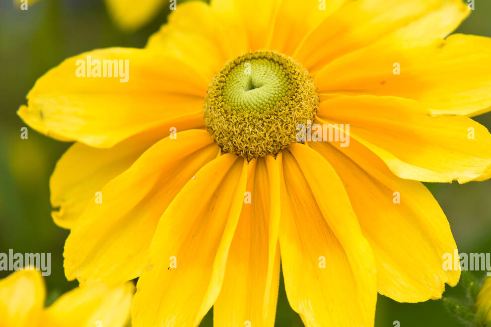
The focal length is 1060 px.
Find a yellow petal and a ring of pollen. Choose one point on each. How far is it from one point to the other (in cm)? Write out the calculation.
Yellow petal: at (432, 73), depth ≈ 21.1 cm
Ring of pollen: at (258, 103), depth ≈ 20.5 cm
Offset across the image ≈ 3.5 cm
Depth offset = 21.1 - 20.5 = 0.6 cm
Straight-line distance = √(offset across the image² + depth offset²) = √(3.5² + 0.6²) = 3.6 cm
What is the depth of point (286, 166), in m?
0.208
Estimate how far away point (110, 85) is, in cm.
21.8
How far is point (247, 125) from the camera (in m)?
0.205
